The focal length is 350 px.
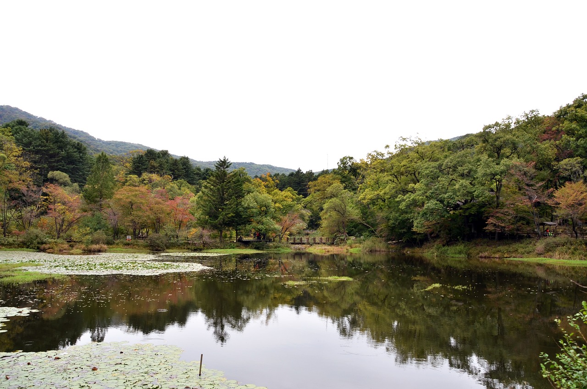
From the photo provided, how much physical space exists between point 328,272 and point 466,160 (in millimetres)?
18780

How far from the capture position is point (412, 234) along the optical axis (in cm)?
4006

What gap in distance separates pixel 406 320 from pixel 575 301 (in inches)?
295

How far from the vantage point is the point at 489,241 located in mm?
33188

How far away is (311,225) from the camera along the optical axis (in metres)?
62.7

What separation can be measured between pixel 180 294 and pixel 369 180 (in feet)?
109

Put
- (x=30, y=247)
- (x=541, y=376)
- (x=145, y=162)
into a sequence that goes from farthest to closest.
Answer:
(x=145, y=162) > (x=30, y=247) > (x=541, y=376)

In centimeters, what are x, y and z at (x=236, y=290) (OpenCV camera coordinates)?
(-259, 435, 1579)

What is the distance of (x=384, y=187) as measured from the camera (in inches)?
1635

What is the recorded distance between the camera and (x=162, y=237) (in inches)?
1423

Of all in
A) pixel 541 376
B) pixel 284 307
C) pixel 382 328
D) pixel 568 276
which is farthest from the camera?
pixel 568 276

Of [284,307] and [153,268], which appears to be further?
[153,268]

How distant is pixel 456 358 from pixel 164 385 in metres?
6.31

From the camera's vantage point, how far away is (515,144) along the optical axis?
31562 millimetres

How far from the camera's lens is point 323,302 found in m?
13.9

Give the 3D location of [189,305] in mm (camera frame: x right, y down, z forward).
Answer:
(-3849, 4103, 12859)

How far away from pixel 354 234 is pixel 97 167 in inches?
1293

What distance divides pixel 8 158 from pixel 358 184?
48.1 metres

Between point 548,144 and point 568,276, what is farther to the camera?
point 548,144

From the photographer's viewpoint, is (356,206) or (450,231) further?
(356,206)

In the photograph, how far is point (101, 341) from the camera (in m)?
8.71

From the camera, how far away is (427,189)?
33.7 meters

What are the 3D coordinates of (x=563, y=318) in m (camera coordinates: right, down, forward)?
(8.52, 3.89, 10.98)
